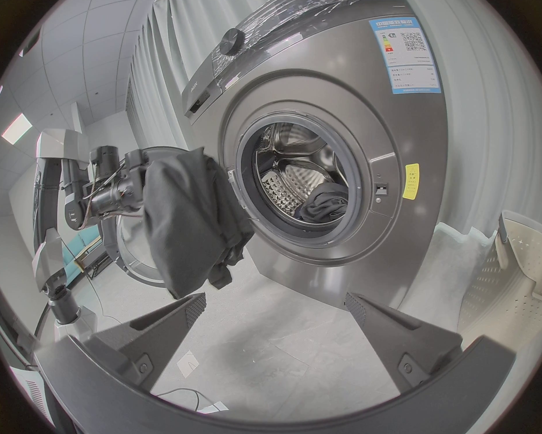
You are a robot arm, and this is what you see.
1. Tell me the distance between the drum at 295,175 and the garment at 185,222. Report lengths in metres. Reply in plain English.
In the real scene, the drum at 295,175 and the garment at 185,222 are separated by 0.566m, point to point.
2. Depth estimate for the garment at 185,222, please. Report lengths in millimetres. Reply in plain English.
The distance from the camera to the garment at 185,222 is 170mm.
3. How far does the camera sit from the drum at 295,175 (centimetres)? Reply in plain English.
The drum at 295,175 lies at roughly 65.7cm from the camera.
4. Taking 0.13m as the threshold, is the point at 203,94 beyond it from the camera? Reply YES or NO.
YES.
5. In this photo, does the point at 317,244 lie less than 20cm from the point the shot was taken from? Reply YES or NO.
NO.
